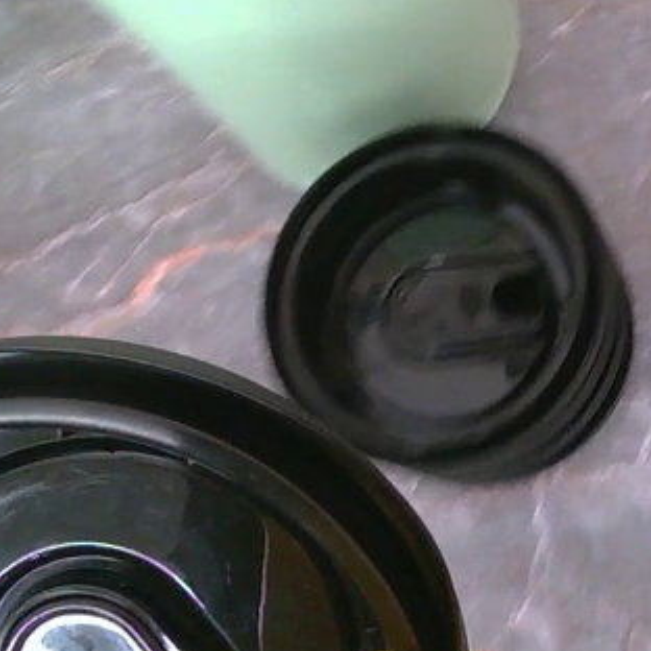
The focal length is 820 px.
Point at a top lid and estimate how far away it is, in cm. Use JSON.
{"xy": [449, 299], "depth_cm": 21.7}
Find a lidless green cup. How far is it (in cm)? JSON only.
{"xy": [330, 23], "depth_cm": 19.2}
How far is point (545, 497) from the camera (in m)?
0.245
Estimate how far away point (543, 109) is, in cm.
26.8
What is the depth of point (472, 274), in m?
0.217
